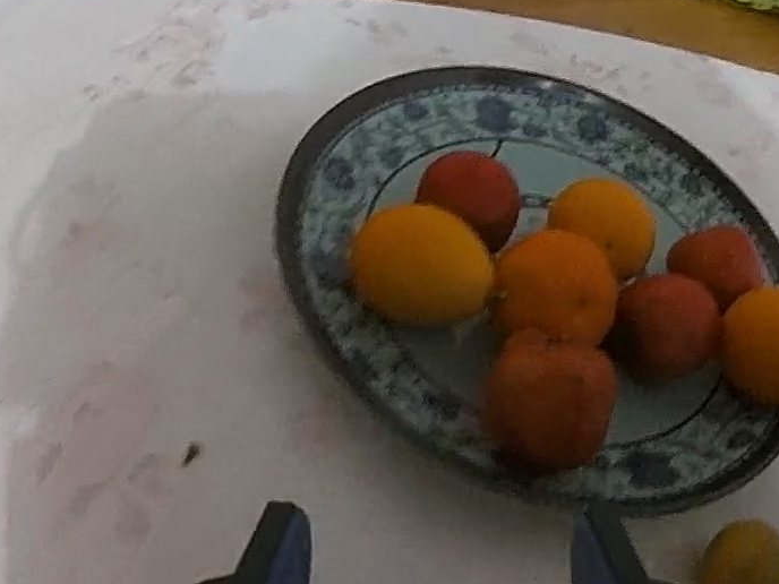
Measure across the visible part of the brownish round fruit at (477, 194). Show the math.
True span: about 3.0 cm
Edges: (432, 163), (517, 221)
Span in the image = sqrt((517 - 432)^2 + (221 - 163)^2) = 103 px
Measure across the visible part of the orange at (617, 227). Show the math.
True span: about 3.2 cm
Edges: (566, 188), (651, 252)
Span in the image = sqrt((651 - 566)^2 + (252 - 188)^2) = 106 px
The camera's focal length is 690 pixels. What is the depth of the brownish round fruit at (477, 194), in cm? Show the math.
Depth = focal length * true span / span in the image = 690 * 3.0 / 103 = 20.1 cm
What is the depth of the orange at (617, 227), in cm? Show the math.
Depth = focal length * true span / span in the image = 690 * 3.2 / 106 = 20.8 cm
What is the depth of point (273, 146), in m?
0.23
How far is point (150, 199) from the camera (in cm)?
20.4
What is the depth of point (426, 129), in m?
0.24
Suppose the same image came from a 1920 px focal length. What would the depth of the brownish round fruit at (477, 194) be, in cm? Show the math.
Depth = focal length * true span / span in the image = 1920 * 3.0 / 103 = 55.9 cm
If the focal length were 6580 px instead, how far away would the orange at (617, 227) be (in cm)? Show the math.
Depth = focal length * true span / span in the image = 6580 * 3.2 / 106 = 198.6 cm
